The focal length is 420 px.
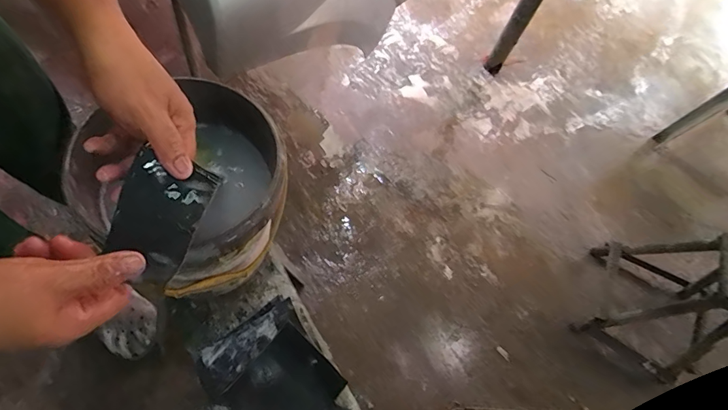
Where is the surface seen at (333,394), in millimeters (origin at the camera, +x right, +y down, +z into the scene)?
(-42, 251, 555)

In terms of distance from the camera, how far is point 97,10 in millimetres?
290

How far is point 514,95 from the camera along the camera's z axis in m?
1.516

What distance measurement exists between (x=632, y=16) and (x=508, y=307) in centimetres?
151.4

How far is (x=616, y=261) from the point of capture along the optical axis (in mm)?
1203

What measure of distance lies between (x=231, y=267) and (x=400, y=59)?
1221 mm

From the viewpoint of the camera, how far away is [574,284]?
47.30 inches

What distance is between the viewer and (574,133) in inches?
57.95

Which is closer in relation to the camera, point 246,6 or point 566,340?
point 246,6

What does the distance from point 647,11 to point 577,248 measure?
1.259m

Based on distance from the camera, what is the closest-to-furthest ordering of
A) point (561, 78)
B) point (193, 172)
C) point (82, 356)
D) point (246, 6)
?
1. point (193, 172)
2. point (246, 6)
3. point (82, 356)
4. point (561, 78)

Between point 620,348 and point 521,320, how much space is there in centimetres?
23.2

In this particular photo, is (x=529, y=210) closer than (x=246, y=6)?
No

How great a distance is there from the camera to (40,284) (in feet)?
0.863

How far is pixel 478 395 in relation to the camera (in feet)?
3.335

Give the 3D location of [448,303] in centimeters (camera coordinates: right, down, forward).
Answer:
(21.6, 25.7, 111.8)

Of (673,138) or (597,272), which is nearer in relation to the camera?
(597,272)

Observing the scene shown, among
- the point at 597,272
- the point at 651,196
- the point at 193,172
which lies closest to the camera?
the point at 193,172

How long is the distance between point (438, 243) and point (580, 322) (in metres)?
0.402

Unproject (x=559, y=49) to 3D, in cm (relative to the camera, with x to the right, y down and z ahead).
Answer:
(75.8, -61.0, 172.2)

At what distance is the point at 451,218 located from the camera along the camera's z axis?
1.254m

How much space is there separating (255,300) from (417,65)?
1.158m

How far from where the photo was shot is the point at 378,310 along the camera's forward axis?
3.576 ft
